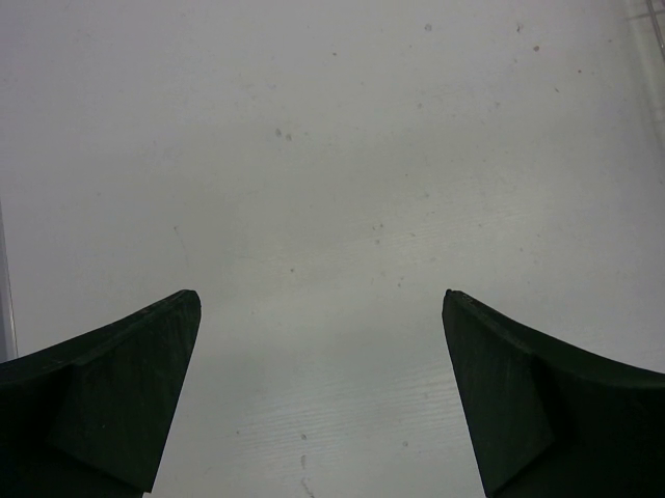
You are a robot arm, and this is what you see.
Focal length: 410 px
what is distance between the point at [35, 135] and the point at [448, 85]
Give it in centimeters. Format: JSON
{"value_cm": 42.2}
Compare the depth of the point at [552, 471] and the point at [617, 71]. Which is farther? Format: JSON
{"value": "point at [617, 71]"}
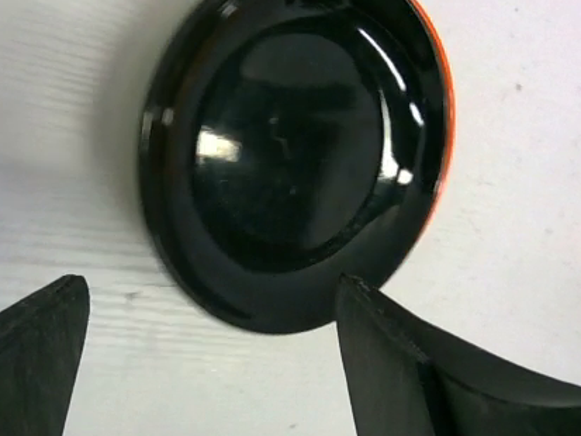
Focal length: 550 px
what is distance between the point at [524, 327] and the point at [41, 75]
Give it in centimeters. Format: JSON
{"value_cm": 32.8}
Compare the depth of the point at [41, 75] and the point at [291, 63]. Which is farther? Format: JSON
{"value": "point at [291, 63]"}
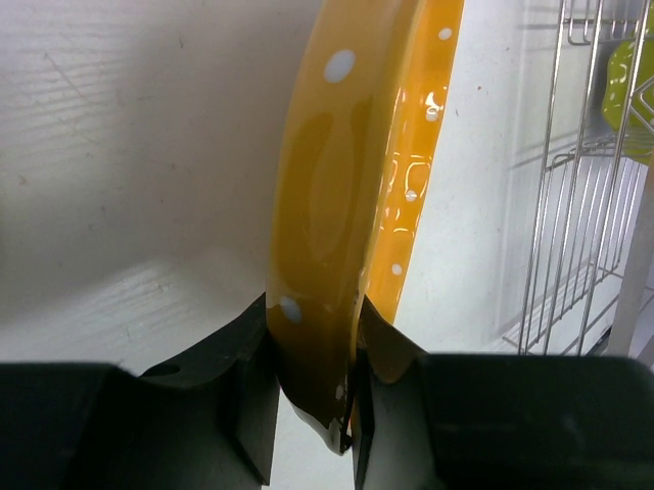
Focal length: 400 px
what is distance between the point at [205, 472] and the point at [486, 15]
Give it in centimeters. Format: JSON
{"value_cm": 30.2}
Compare the depth of the point at [63, 355] and the point at [461, 347]. Which is farther? Format: JSON
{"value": "point at [461, 347]"}
